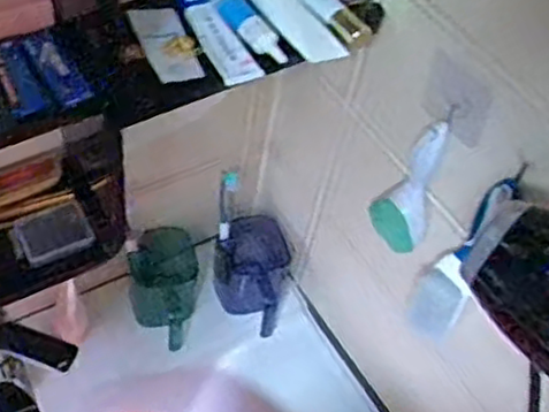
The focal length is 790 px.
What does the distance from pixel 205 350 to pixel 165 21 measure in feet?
1.447

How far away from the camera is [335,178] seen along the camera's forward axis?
809mm

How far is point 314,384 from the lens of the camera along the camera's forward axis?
923mm

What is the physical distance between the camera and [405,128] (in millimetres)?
676

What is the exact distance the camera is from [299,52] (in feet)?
1.874

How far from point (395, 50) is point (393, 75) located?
0.023 m

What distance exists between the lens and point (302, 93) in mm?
799

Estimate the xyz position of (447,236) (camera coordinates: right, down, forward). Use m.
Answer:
(0.133, 0.022, 0.676)

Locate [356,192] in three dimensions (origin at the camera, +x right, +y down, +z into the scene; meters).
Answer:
(0.073, -0.015, 0.786)

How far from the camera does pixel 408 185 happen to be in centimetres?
68.4

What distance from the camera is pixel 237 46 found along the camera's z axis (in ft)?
1.883

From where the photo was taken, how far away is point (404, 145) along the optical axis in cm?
68.9

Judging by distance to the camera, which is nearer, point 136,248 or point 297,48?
point 297,48

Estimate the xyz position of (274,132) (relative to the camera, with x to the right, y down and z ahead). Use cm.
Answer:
(-0.4, -8.2, 86.7)

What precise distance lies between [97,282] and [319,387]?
274mm

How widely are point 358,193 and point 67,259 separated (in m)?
0.289

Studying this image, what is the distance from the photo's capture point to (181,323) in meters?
0.904

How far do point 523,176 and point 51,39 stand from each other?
1.111ft

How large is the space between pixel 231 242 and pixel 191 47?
0.369 metres
